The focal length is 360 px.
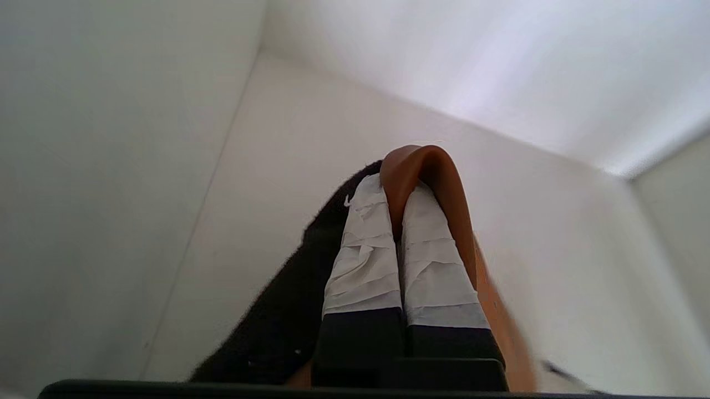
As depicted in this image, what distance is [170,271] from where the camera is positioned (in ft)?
1.032
